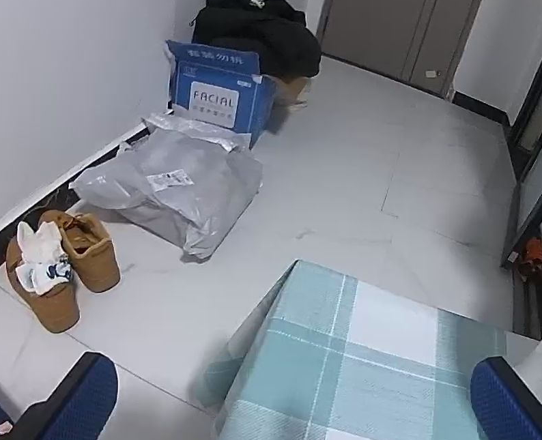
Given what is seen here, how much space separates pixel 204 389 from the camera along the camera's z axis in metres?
0.708

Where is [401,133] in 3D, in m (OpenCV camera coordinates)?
(0.565, -0.384, 1.761)

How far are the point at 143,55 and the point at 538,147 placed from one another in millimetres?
1540

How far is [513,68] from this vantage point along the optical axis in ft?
6.814

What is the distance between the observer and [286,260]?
1.009 meters

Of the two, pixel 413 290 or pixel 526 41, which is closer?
pixel 413 290

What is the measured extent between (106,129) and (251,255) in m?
0.524

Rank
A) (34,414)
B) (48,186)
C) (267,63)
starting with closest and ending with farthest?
(34,414)
(48,186)
(267,63)

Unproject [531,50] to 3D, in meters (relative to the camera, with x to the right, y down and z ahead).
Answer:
(1.489, -1.010, 1.963)

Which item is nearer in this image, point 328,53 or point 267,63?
point 267,63

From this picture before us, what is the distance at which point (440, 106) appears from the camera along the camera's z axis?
87.25 inches

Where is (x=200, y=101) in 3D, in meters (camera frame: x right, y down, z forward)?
(-0.226, -0.379, 1.297)

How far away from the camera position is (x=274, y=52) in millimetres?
1145

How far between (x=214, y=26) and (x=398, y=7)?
1.559 meters

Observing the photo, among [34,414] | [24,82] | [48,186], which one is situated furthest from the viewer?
[48,186]

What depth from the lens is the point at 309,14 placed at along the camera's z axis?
235.6cm

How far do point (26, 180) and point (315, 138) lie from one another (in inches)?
40.56

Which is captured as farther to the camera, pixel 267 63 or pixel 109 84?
pixel 267 63

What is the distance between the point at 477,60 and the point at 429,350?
2.387 m

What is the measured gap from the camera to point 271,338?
30.1cm

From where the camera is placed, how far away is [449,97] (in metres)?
2.340

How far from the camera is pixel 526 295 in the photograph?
1.022 meters

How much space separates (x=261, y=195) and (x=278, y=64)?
391 millimetres
